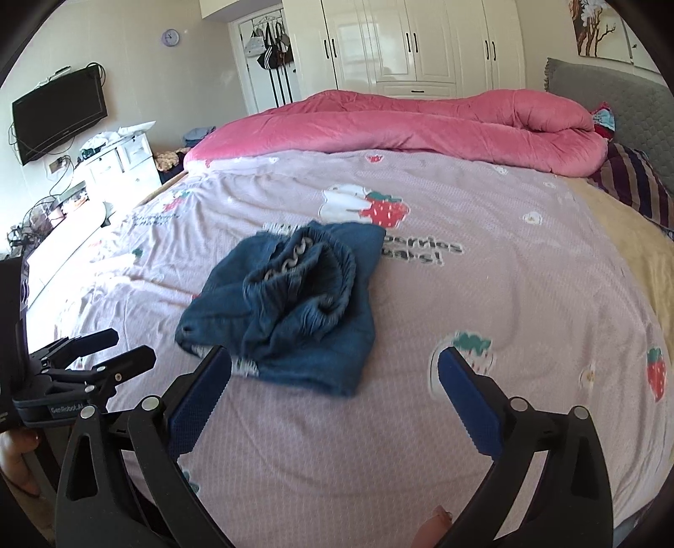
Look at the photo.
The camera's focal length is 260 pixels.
Prompt: So how far away from us is the pants @ (286, 307) in this picture (centimeters)? Number only.
Response: 20.0

Prompt: What depth would a depth sensor at the camera report for the rolled pink duvet @ (400, 127) (centimeters)? Number only.
Response: 57.3

Prompt: I want to know how far the point at (485, 230) is from the camera. I need it in centimeters. Number only.
Response: 32.4

Prompt: For this image, determine the depth of the point at (347, 336). I need it in centimeters. Number only.
Response: 20.4

Prompt: Along the viewing direction, how far away is the point at (349, 159) (centimeters)? Number only.
Response: 57.2

Prompt: Out of the point at (382, 256) and the point at (234, 116), which one is the farther away?
Response: point at (234, 116)

Prompt: Camera distance of the point at (297, 139) (centimeters)? Number only.
Response: 67.7

Prompt: I need to know if the point at (345, 388) is closer than 30 centimetres to the camera.
Response: yes

